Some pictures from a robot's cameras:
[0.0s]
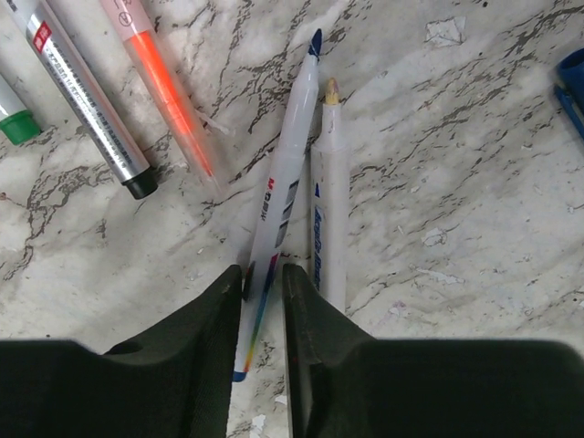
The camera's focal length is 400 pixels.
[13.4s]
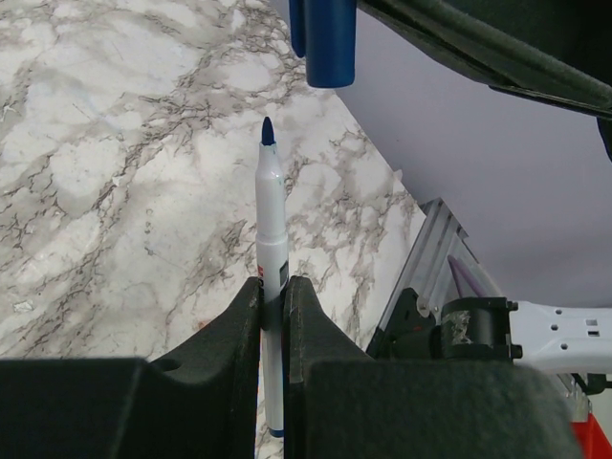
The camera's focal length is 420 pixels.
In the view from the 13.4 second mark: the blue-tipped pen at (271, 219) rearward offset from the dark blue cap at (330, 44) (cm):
3
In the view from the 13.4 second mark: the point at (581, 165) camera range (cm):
58
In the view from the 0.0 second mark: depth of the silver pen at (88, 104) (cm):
11
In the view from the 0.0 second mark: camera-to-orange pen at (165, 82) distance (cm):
11
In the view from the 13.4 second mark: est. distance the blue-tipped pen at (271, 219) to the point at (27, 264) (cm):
25
